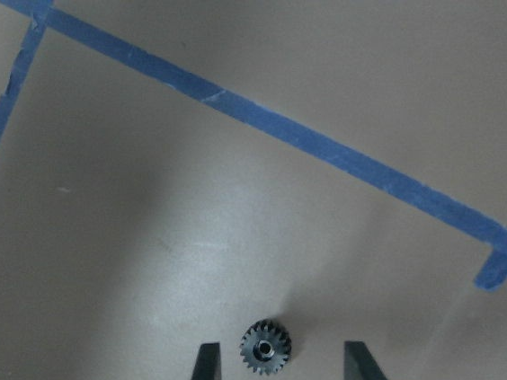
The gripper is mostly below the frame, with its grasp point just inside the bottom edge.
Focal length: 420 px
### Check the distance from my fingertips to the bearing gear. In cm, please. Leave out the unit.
2.6

